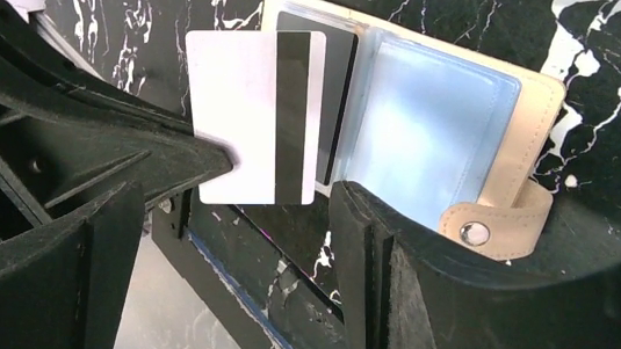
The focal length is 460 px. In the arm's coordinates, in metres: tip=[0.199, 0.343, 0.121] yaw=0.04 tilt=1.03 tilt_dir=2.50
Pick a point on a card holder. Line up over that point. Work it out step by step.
Card holder: at (493, 213)
Spot straight below the gripper: (404, 135)
Error right in the image ≈ 0.053 m
Error up in the image ≈ -0.010 m
Image right, in the arm's axes = (cos(yaw), sin(yaw)) = (cos(0.04), sin(0.04)) = (0.999, 0.040)
Image up, in the arm's axes = (-sin(yaw), cos(yaw)) = (-0.040, 0.999)
Move = error right · image right + error up · image up = 0.053 · (0.999, 0.040) + (-0.010) · (-0.040, 0.999) = (0.053, -0.008) m
Goal = tip + move = (0.199, 0.343) + (0.053, -0.008) = (0.252, 0.335) m
Distance to move = √(0.053² + (-0.008)²) = 0.054 m
Lined up before the move (within 0.02 m)? 0.054 ≥ 0.02, so no
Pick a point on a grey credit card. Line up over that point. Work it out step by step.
Grey credit card: at (341, 40)
Spot straight below the gripper: (404, 135)
Error right in the image ≈ -0.038 m
Error up in the image ≈ 0.039 m
Image right, in the arm's axes = (cos(yaw), sin(yaw)) = (cos(0.04), sin(0.04)) = (0.999, 0.040)
Image up, in the arm's axes = (-sin(yaw), cos(yaw)) = (-0.040, 0.999)
Move = error right · image right + error up · image up = -0.038 · (0.999, 0.040) + 0.039 · (-0.040, 0.999) = (-0.040, 0.037) m
Goal = tip + move = (0.199, 0.343) + (-0.040, 0.037) = (0.159, 0.380) m
Distance to move = √((-0.040)² + 0.037²) = 0.054 m
Lined up before the move (within 0.02 m)? 0.054 ≥ 0.02, so no
